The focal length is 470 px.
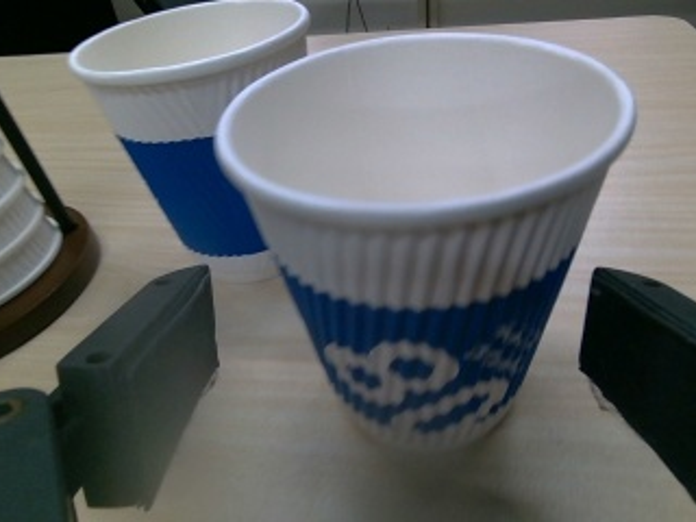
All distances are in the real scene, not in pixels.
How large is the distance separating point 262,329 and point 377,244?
4.34 inches

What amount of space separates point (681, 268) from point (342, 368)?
5.51 inches

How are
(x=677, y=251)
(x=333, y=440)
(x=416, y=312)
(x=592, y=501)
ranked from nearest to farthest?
(x=416, y=312), (x=592, y=501), (x=333, y=440), (x=677, y=251)

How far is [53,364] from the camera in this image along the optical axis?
6.88 inches

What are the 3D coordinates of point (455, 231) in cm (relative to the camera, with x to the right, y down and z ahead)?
(1.6, -0.4, 7.2)

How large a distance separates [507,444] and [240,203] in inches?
4.53

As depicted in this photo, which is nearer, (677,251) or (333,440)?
(333,440)

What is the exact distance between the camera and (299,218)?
0.251 feet

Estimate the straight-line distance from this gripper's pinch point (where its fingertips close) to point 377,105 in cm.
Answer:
5.3

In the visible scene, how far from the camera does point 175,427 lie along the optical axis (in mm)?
81

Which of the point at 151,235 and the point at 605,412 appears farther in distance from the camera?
the point at 151,235

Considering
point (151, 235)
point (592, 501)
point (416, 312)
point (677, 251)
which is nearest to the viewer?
point (416, 312)

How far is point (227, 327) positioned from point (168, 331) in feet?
0.34

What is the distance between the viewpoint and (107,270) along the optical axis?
0.701 feet

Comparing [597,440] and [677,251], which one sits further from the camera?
[677,251]

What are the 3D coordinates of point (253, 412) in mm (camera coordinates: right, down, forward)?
(-30, 47, 149)

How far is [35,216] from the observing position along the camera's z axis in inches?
7.80

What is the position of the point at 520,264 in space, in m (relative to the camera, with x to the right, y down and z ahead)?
(0.030, 0.001, 0.080)

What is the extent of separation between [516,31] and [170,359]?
42.4 centimetres

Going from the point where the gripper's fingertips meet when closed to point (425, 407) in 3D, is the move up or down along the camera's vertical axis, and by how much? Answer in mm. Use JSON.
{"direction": "down", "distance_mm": 27}

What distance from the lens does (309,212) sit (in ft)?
0.24

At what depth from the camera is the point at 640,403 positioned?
0.262 feet

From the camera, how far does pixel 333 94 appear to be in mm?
126

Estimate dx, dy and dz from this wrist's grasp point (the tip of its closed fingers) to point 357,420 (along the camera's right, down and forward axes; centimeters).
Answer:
(-0.8, 4.0, 2.4)

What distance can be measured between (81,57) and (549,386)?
0.593ft

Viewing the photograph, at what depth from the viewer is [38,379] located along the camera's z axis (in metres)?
0.17

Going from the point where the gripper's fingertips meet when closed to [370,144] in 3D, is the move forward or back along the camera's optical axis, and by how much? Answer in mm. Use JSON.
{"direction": "forward", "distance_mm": 23}
